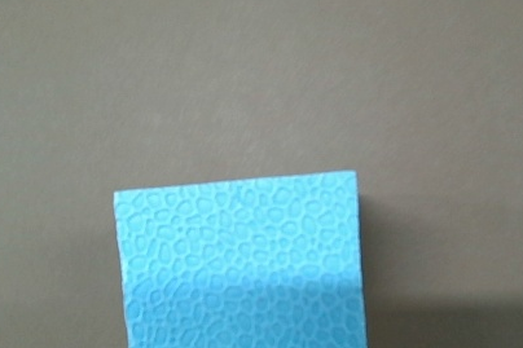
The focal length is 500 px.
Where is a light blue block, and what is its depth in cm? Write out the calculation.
Position in the image: (240, 271)
Edge pixels: (125, 313), (362, 298)
Apparent span = √((362 - 125)² + (313 - 298)²) = 237 px
Real span ≈ 5.6 cm
Depth = focal length · real span / apparent span = 500 · 5.6 / 237 = 11.8 cm
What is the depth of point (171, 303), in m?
0.118
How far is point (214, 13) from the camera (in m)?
0.208
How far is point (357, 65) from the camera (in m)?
0.201
